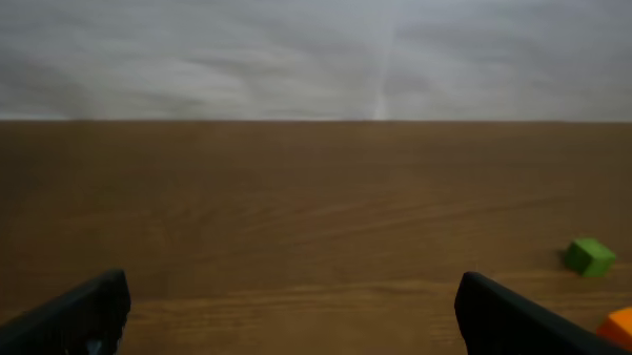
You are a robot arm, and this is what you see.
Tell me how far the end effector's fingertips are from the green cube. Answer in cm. approx. 38.6 centimetres
